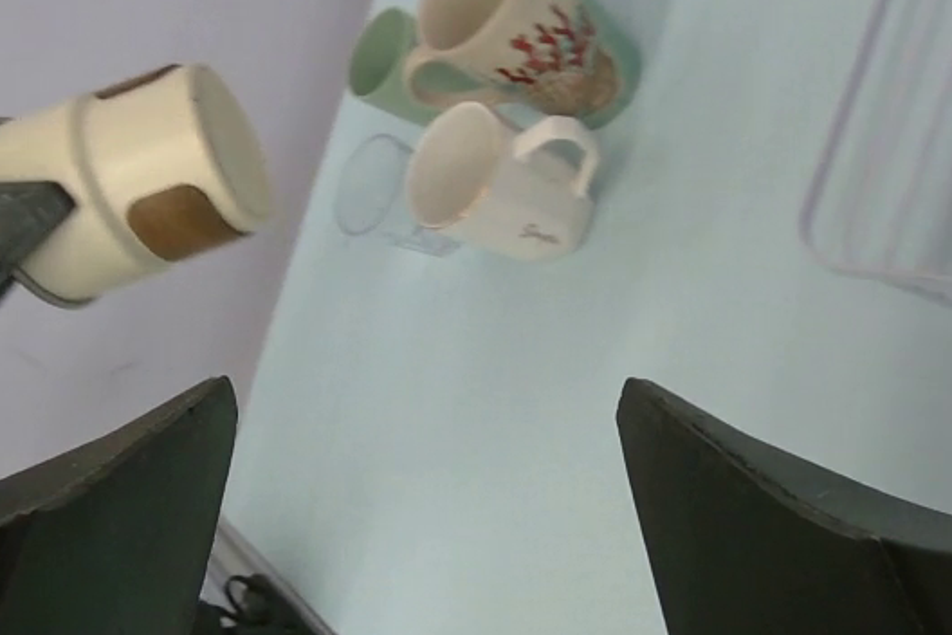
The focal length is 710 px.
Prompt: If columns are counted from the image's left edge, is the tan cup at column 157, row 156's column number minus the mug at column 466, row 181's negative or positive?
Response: negative

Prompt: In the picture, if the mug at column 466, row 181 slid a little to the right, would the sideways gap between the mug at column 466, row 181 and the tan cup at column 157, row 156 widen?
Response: yes

